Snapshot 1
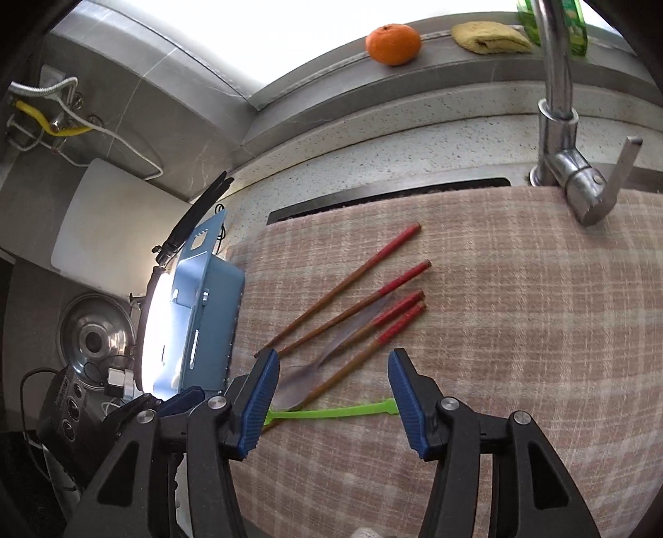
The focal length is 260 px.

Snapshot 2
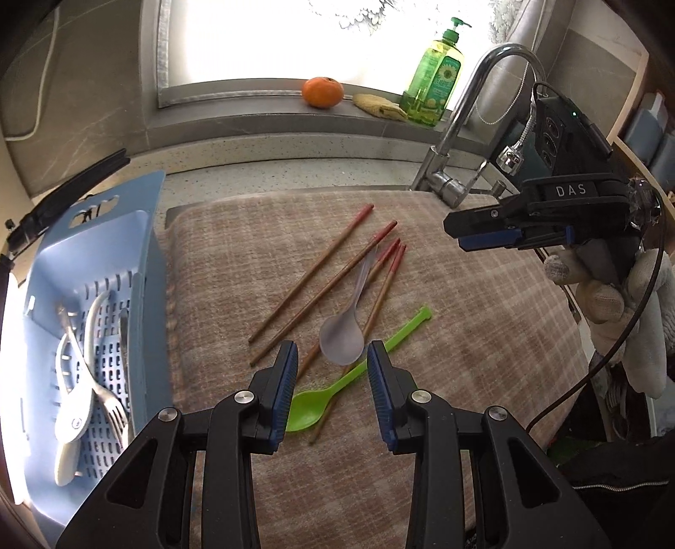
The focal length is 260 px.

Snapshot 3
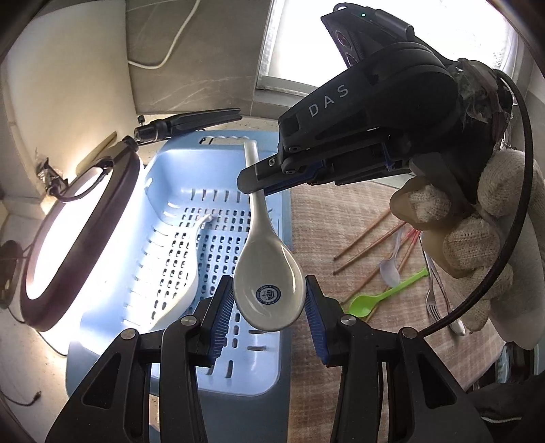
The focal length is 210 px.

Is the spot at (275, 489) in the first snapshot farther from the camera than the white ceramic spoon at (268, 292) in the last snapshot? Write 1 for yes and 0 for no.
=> 1
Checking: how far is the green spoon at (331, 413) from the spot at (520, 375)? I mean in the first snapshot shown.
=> 15.4 cm
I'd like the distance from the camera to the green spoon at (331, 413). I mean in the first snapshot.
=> 20.3 cm
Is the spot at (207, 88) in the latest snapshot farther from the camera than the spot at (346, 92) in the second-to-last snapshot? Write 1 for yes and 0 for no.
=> 0
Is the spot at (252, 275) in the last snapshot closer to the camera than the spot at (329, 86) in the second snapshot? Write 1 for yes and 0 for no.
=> 1
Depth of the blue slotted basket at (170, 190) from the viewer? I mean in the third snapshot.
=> 28.3 cm
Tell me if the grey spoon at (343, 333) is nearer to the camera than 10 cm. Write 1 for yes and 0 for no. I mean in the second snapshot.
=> 0
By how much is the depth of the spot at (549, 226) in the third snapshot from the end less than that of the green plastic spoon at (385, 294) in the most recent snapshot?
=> 6.9 cm
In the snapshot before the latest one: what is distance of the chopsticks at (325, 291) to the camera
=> 22.6 cm
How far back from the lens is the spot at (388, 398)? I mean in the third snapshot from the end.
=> 18.5 cm
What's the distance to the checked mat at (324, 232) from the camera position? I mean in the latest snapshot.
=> 26.1 cm
